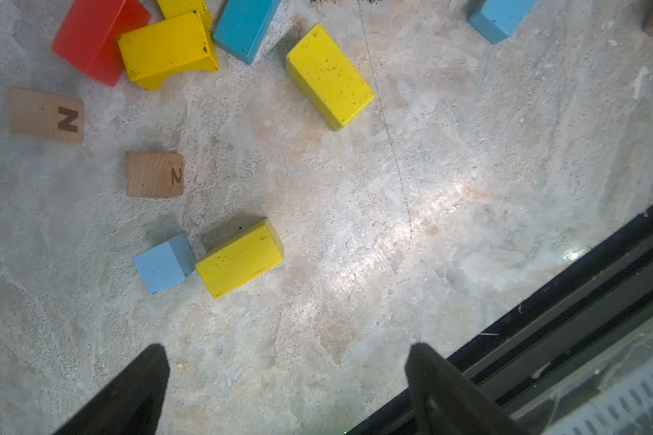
<question>Suppose a light puff of air blows the small blue cube at pixel (166, 264) slightly toward the camera's left. Do the small blue cube at pixel (166, 264) and the yellow block at pixel (321, 70) end up further apart or closer together?
[a] further apart [b] closer together</question>
<answer>a</answer>
<question>Were the red block at pixel (105, 12) and the yellow block at pixel (321, 70) swapped, would the camera then see the red block at pixel (105, 12) to the left or right of the yellow block at pixel (321, 70)?
[a] right [b] left</question>
<answer>a</answer>
<question>With y pointing up, when moving the mouse from the yellow block at pixel (321, 70) to the small blue cube at pixel (166, 264), is the vertical offset negative or positive?
[a] negative [b] positive</question>
<answer>a</answer>
